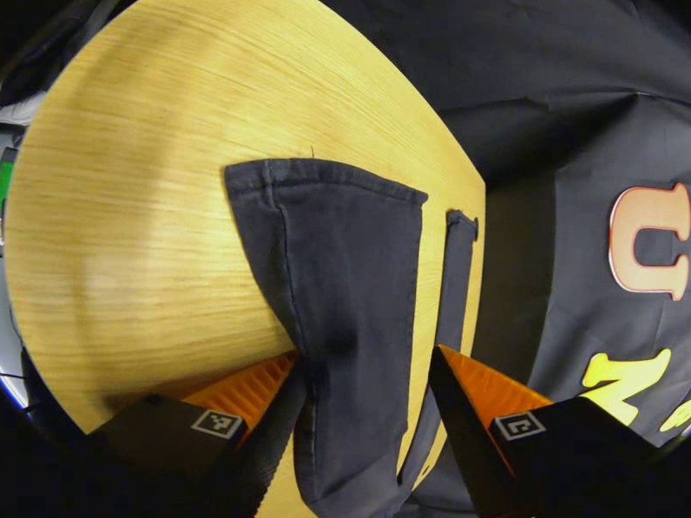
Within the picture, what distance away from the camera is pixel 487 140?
0.58 meters

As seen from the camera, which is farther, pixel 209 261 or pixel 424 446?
pixel 424 446

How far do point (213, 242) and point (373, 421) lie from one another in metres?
0.21

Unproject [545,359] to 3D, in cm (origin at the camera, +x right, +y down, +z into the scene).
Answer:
(45.8, 28.1, 48.7)

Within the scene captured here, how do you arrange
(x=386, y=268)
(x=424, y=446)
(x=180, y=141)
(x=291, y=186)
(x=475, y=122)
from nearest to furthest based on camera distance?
(x=180, y=141) < (x=291, y=186) < (x=386, y=268) < (x=424, y=446) < (x=475, y=122)

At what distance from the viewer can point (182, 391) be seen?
8.3 cm

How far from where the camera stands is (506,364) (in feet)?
1.82

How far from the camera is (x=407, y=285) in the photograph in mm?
233

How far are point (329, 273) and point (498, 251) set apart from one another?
0.61 meters

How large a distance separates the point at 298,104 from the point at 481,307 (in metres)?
0.69

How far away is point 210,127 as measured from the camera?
0.281ft

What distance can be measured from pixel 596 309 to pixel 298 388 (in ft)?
2.15

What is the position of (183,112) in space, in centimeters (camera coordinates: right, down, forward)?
(-6.1, -5.8, 7.4)

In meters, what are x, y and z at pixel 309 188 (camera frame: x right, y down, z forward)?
(-0.017, -0.037, 0.125)

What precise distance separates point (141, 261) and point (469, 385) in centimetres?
13.0

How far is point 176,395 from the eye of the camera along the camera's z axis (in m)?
0.08

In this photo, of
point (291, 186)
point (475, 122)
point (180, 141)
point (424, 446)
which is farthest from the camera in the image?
point (475, 122)

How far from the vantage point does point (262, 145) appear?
0.11 metres

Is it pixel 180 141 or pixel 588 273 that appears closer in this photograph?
pixel 180 141

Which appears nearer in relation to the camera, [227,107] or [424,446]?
[227,107]

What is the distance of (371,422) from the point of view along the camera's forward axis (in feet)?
0.67

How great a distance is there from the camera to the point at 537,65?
1.138 ft

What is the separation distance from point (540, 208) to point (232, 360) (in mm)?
666
